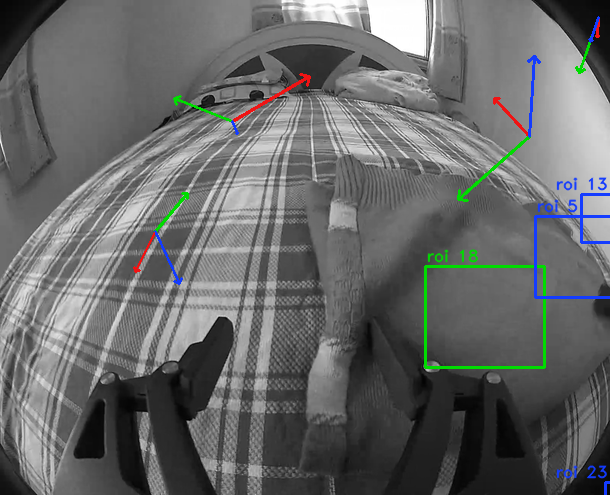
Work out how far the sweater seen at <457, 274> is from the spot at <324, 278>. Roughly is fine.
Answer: About 99 millimeters.
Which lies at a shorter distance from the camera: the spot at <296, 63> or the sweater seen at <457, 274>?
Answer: The sweater seen at <457, 274>.
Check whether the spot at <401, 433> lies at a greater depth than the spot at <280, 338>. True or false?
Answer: False.
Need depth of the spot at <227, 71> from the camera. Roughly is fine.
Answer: About 1133 millimeters.
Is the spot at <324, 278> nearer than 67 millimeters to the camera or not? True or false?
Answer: False.
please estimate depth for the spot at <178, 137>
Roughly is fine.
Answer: About 541 millimeters.
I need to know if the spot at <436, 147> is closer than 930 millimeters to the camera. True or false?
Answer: True.
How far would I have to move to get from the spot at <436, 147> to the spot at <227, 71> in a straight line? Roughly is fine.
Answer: About 1479 millimeters.
